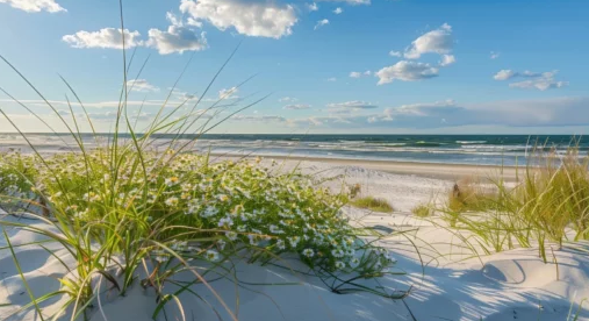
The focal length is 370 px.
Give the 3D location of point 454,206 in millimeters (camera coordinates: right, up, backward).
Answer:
(3139, -896, -7350)

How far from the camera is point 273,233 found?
2.31m

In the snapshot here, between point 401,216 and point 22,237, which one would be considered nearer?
point 22,237

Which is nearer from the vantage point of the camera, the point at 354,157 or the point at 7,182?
the point at 7,182

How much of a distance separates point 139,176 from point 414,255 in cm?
264

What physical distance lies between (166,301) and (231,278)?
18.0 inches

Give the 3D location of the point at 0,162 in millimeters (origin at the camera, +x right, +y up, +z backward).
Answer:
(-3599, -21, -4472)

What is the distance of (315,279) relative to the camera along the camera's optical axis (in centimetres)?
248

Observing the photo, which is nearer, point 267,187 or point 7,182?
point 267,187

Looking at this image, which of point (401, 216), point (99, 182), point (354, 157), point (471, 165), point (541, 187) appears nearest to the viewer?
point (99, 182)

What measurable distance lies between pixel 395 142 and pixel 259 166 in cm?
4407

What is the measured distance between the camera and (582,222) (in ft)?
11.7

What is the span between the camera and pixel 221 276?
2201 mm

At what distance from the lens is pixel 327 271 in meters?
2.57

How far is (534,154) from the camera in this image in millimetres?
4481

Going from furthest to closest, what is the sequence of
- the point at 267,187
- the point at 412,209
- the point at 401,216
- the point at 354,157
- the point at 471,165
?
the point at 354,157
the point at 471,165
the point at 412,209
the point at 401,216
the point at 267,187

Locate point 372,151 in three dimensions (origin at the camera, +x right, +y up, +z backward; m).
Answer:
(6.64, 0.75, -31.77)

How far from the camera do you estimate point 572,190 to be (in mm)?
3767

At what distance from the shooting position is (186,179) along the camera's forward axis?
8.53 feet

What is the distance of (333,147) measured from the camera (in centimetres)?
3890

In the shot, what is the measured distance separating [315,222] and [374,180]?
37.0 feet

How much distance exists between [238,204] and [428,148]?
35324mm

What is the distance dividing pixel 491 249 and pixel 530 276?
0.73m
